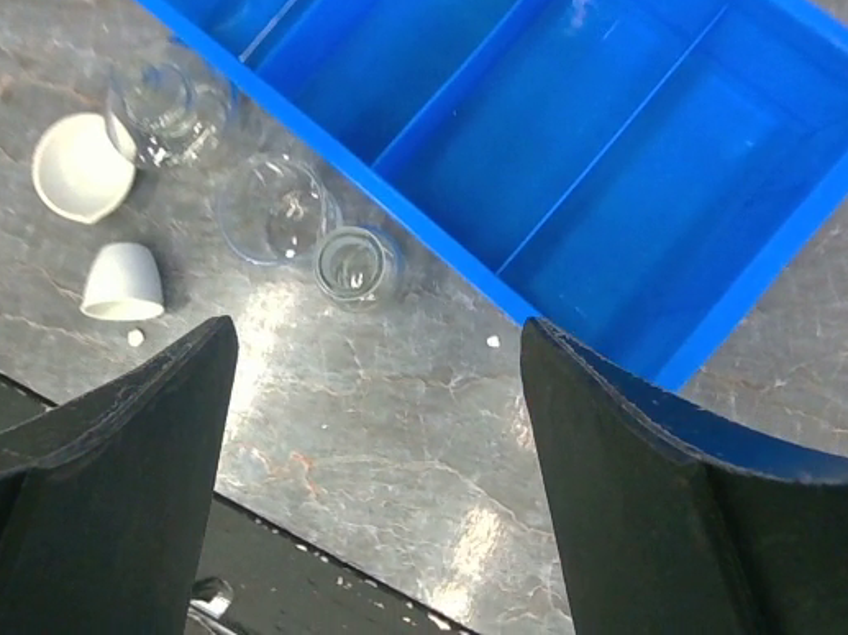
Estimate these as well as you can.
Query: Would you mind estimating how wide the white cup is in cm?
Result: 4.1
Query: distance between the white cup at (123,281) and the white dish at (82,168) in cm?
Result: 8.5
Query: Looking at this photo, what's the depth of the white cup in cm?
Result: 35.8
